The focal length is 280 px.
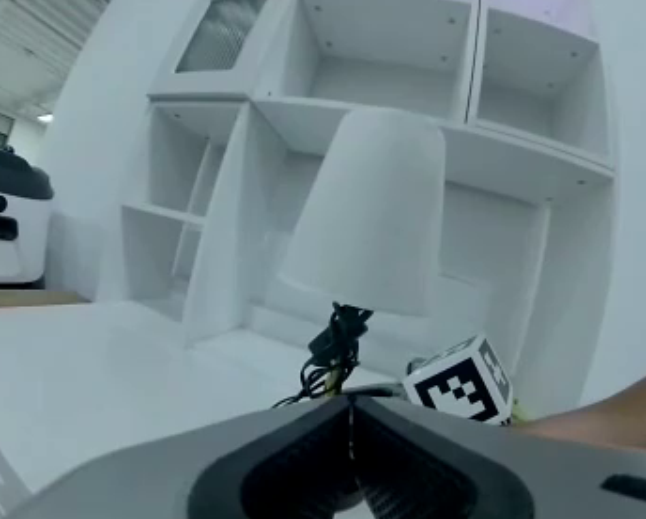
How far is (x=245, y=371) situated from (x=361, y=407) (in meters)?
0.453

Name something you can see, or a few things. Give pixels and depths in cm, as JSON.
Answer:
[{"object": "lamp", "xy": [369, 220], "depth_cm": 22.7}]

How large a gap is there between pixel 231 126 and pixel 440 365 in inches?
25.65

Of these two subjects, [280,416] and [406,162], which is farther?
[406,162]

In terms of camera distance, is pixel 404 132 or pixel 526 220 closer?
pixel 404 132

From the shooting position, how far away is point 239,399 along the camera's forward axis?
0.402m

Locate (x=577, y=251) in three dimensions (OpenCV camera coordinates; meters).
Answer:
(0.489, -0.016, 0.426)

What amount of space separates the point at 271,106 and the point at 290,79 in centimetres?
16.8

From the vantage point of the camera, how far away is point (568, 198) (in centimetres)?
46.9

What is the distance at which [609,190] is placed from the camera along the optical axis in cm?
34.5

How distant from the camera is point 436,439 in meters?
0.067

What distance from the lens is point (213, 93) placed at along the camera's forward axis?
515mm

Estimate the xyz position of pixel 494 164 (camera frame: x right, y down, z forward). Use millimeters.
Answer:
(323, -182, 466)

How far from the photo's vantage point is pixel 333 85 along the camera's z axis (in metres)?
0.725

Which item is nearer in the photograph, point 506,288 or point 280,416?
point 280,416

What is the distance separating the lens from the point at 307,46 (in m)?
0.632

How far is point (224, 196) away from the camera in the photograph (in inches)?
20.52

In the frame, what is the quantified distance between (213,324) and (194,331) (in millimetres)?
62
